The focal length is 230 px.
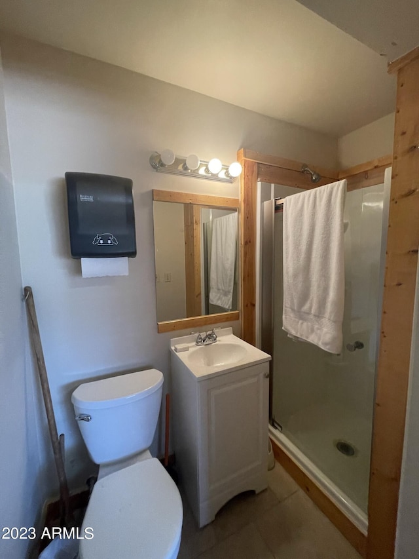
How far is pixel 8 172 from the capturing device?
104 cm

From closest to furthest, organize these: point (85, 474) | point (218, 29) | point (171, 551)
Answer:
point (171, 551), point (218, 29), point (85, 474)

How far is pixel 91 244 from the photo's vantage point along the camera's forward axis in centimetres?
118

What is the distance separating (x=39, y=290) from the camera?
1203 millimetres

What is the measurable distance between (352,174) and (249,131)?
877mm

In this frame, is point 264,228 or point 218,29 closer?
point 218,29

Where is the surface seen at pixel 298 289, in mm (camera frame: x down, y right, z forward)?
(70, 597, 1529)

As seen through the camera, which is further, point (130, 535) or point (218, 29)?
point (218, 29)

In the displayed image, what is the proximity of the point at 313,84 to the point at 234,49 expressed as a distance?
0.60 m

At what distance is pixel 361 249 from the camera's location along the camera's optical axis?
1703mm

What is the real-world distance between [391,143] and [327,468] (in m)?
2.44

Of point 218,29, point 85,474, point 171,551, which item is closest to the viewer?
point 171,551

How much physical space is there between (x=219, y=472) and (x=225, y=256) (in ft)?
4.41

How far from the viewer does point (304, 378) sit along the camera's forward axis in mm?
2035

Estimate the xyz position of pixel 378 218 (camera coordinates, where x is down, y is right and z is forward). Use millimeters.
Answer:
(-426, 1180, 1604)

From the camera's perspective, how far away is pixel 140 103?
136 cm

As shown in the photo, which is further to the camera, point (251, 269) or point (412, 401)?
point (251, 269)

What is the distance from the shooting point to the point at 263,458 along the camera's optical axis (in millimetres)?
1430

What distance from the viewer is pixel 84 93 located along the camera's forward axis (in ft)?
4.01

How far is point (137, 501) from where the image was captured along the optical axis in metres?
0.95

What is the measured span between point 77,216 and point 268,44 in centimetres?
131

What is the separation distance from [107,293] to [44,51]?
1.25 meters

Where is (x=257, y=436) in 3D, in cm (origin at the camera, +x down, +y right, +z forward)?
(95, 29, 140)
